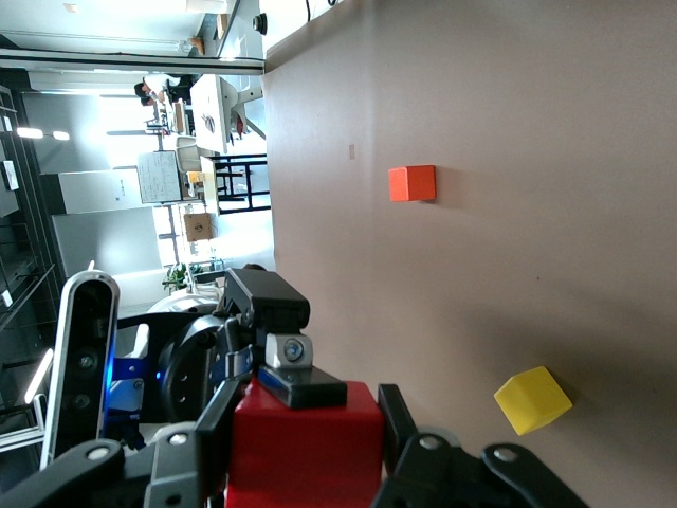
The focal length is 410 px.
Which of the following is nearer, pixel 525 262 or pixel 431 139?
pixel 525 262

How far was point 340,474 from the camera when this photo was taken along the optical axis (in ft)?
0.451

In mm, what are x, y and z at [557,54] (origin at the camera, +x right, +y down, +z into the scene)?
(207, -192, 387)

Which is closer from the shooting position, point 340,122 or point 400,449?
point 400,449

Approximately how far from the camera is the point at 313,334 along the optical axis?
1.210 meters

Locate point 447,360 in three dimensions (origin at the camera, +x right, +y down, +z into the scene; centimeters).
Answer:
(16.1, 15.8, 61.8)

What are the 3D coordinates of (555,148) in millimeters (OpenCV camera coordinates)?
(213, -106, 403)

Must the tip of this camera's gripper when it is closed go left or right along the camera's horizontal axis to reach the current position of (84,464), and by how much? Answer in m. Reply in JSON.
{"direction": "left", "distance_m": 0.054}

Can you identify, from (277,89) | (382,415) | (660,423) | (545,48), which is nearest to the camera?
(382,415)

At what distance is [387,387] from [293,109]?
104.1 cm

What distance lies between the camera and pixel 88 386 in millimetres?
229

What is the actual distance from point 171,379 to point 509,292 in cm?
38.5

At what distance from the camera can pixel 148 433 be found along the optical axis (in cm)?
24.6

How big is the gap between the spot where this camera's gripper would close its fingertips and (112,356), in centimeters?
14.4

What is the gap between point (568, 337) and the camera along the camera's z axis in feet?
1.380

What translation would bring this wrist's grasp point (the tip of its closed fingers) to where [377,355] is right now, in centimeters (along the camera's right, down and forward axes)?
(8.4, 14.4, 67.5)

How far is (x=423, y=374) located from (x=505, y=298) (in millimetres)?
248

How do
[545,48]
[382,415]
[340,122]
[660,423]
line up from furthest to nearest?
[340,122]
[545,48]
[660,423]
[382,415]

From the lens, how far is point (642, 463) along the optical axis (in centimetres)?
36.9

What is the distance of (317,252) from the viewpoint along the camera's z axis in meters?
1.071

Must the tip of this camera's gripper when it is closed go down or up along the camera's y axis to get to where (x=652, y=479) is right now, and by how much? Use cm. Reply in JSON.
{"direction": "down", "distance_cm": 14.1}

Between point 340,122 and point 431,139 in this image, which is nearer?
point 431,139

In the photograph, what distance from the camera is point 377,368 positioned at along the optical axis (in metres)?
0.849

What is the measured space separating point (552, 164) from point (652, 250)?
0.402 feet

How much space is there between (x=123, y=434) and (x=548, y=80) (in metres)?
0.466

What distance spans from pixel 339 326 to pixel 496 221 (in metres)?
0.594

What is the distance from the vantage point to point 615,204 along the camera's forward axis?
358 mm
